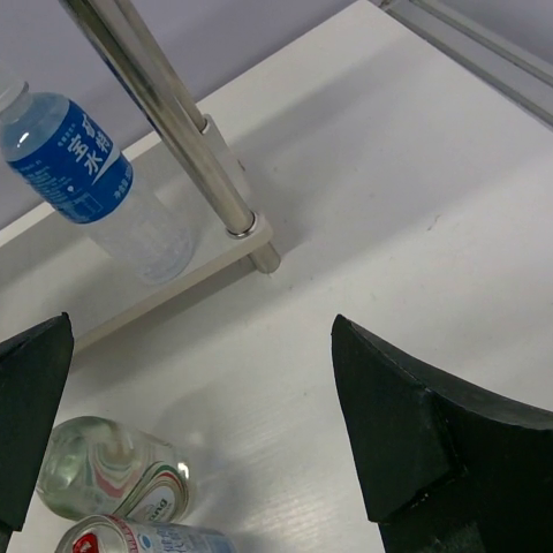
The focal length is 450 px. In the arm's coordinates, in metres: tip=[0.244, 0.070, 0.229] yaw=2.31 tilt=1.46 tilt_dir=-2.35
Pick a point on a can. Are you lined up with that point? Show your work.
Can: at (97, 535)
Going straight down, the gripper lands at: (356, 456)
Offset right in the image ~ -0.111 m
Offset up in the image ~ -0.053 m
Image right, in the arm's axes = (cos(yaw), sin(yaw)) = (cos(2.31), sin(2.31)) = (-0.674, 0.739)
Image up, in the arm's axes = (-sin(yaw), cos(yaw)) = (-0.739, -0.674)
Move = offset right * image right + offset up * image up = -0.111 * (-0.674, 0.739) + (-0.053) * (-0.739, -0.674) = (0.114, -0.046) m
Target = tip + move = (0.244, 0.070) + (0.114, -0.046) = (0.358, 0.024) m
Length of the move = sqrt(0.114**2 + (-0.046)**2) = 0.123 m
Lined up (within 0.02 m)? 0.123 >= 0.02, so no
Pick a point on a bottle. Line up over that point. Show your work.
Bottle: at (53, 144)
Going straight down, the gripper lands at: (356, 456)
Offset right in the image ~ -0.112 m
Offset up in the image ~ 0.153 m
Image right, in the arm's axes = (cos(yaw), sin(yaw)) = (cos(2.31), sin(2.31)) = (-0.674, 0.739)
Image up, in the arm's axes = (-sin(yaw), cos(yaw)) = (-0.739, -0.674)
Move = offset right * image right + offset up * image up = -0.112 * (-0.674, 0.739) + 0.153 * (-0.739, -0.674) = (-0.038, -0.186) m
Target = tip + move = (0.244, 0.070) + (-0.038, -0.186) = (0.206, -0.116) m
Length of the move = sqrt((-0.038)**2 + (-0.186)**2) = 0.190 m
Lined up before moving (within 0.02 m)? 0.190 >= 0.02, so no
